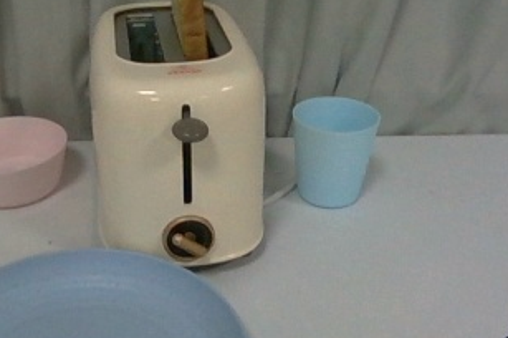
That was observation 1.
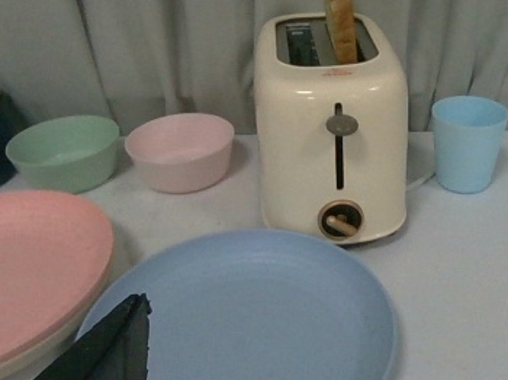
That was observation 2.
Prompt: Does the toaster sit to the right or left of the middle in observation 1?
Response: left

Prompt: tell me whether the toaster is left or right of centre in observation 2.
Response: right

